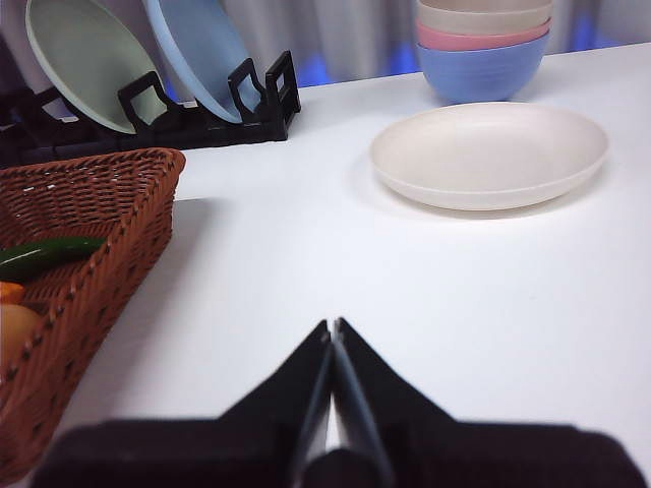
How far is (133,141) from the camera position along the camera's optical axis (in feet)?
1.970

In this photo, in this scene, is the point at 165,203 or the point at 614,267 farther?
the point at 165,203

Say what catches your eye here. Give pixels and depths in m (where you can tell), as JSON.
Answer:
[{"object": "basket", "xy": [76, 267]}, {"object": "green cucumber", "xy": [45, 256], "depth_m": 0.351}, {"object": "corn", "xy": [8, 293], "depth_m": 0.294}]

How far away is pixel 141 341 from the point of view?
30.0 cm

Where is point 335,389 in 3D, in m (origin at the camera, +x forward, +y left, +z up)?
(0.115, 0.000, -0.037)

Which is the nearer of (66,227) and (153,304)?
(153,304)

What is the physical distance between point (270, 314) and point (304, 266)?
0.053m

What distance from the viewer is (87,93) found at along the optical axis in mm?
569

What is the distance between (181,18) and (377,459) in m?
0.598

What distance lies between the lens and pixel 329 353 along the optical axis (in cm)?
10.8

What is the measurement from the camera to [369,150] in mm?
439

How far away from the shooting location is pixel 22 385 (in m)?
0.201

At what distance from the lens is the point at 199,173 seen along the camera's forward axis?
528 millimetres

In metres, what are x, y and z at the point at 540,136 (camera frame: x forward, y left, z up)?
(0.448, -0.201, 0.103)

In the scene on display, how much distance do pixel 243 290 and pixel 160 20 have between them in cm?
32.8

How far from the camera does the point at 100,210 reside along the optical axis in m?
0.418

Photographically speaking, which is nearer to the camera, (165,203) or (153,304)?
(153,304)

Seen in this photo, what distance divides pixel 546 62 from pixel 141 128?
584mm
